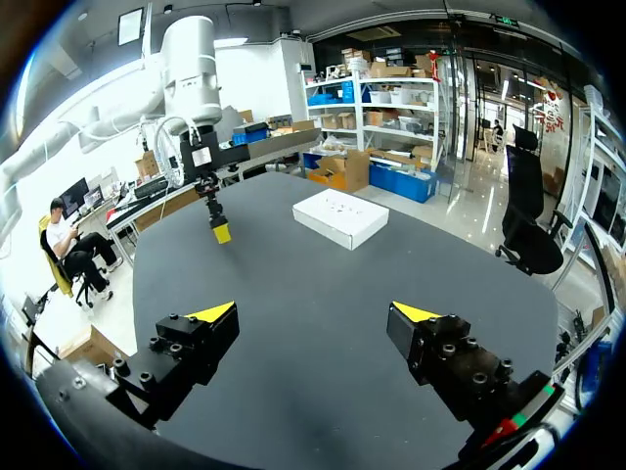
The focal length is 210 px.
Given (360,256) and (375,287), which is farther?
(360,256)

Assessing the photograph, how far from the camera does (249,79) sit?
267.1 cm

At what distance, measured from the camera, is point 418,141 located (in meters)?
2.518

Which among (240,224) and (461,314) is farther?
(240,224)

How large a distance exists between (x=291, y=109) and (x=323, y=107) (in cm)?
64.2

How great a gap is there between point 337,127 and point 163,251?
10.518ft

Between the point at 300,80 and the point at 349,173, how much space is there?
2540 mm

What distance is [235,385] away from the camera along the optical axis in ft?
0.688

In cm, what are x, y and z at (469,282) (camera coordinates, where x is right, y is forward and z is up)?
(29.1, 30.1, -8.8)

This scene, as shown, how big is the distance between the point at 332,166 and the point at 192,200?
1.574m

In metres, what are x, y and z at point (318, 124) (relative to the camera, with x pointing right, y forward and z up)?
(0.049, 3.300, 1.969)

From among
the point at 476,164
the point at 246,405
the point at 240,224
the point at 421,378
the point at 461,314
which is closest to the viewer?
the point at 421,378

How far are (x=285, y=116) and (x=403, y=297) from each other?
12.063 ft

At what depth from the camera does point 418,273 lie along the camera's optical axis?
0.344m

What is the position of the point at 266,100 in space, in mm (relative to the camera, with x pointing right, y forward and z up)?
(-871, 3022, 2399)

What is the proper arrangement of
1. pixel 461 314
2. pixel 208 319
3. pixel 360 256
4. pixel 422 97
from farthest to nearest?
pixel 422 97 > pixel 360 256 > pixel 461 314 > pixel 208 319

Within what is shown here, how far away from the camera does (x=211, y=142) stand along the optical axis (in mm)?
265

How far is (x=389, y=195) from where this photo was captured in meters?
2.292

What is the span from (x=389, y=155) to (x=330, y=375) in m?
2.822

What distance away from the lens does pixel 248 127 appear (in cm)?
201.0

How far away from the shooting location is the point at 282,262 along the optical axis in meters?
0.412

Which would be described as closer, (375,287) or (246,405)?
(246,405)

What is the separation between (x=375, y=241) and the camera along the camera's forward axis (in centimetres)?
43.7
